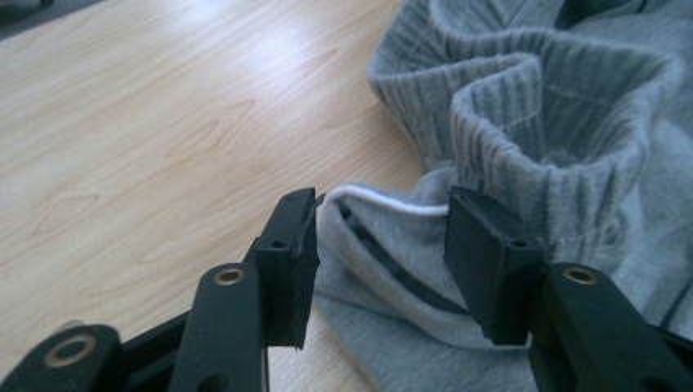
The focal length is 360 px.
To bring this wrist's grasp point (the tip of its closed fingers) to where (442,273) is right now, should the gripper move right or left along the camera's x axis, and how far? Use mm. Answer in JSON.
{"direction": "right", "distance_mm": 20}

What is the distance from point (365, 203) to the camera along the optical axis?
0.12m

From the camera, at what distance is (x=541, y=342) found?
0.220ft

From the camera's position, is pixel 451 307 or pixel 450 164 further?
pixel 450 164

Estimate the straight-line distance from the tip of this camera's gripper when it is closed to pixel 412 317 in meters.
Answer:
0.04

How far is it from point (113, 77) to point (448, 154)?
22.2 cm

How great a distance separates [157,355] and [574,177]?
0.312 feet

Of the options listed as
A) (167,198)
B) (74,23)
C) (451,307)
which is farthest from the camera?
(74,23)

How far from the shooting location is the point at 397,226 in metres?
0.12

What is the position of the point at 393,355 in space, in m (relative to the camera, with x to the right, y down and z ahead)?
(0.015, 0.053, 0.118)

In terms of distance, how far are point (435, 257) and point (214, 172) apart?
127mm

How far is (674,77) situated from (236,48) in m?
0.24

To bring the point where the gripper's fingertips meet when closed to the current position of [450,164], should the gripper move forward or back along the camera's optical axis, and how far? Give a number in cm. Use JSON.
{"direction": "forward", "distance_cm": 5.5}

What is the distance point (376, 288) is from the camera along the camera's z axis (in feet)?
0.42

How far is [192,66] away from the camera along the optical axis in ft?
0.79

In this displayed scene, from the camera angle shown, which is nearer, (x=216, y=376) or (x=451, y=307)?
(x=216, y=376)

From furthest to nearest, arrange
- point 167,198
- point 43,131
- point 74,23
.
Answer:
point 74,23
point 43,131
point 167,198

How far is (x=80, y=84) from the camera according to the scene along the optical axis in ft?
0.76

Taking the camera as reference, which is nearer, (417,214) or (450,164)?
(417,214)

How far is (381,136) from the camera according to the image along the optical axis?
0.660ft

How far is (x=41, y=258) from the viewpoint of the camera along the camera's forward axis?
162mm

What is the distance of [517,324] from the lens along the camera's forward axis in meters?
0.07

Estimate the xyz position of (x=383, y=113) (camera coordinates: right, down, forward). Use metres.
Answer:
(0.021, -0.049, 0.212)

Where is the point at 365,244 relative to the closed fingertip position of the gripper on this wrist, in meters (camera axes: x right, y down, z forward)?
(-0.003, 0.010, 0.017)

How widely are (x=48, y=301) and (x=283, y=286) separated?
141mm

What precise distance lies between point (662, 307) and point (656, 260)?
17mm

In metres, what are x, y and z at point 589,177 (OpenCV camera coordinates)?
(0.056, -0.004, 0.081)
